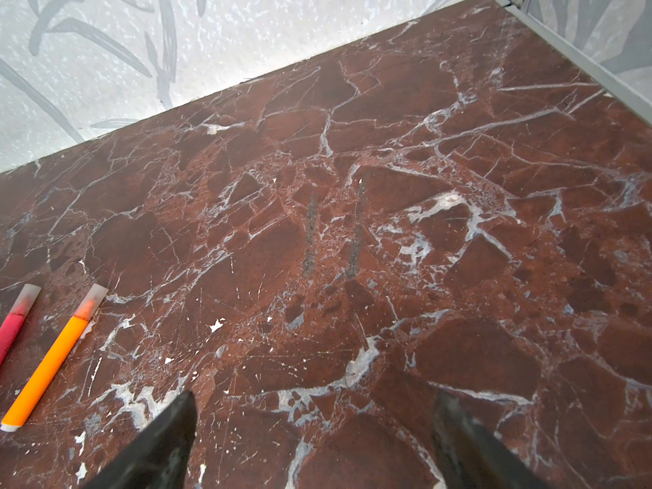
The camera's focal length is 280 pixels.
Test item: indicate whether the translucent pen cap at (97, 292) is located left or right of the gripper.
For alignment with the translucent pen cap at (97, 292), the direction of travel is left.
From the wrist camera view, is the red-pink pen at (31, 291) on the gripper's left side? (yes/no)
yes
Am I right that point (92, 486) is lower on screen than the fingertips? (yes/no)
Yes.
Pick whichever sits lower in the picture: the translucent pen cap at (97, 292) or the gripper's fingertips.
The gripper's fingertips are lower in the picture.
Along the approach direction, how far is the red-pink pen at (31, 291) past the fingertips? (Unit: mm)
Only counting the approach direction, the red-pink pen at (31, 291) is forward of the fingertip plane by 214 mm.
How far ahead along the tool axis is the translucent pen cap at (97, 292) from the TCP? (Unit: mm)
The approach-axis offset between the TCP and the translucent pen cap at (97, 292) is 188 mm.
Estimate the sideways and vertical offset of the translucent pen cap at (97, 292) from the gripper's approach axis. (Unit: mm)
Aligning the claw with the translucent pen cap at (97, 292) in the gripper frame takes 230 mm left and 89 mm down.
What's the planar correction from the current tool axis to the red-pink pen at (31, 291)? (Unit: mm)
To center the red-pink pen at (31, 291) on the tool axis, the gripper moves 331 mm left and 105 mm down.
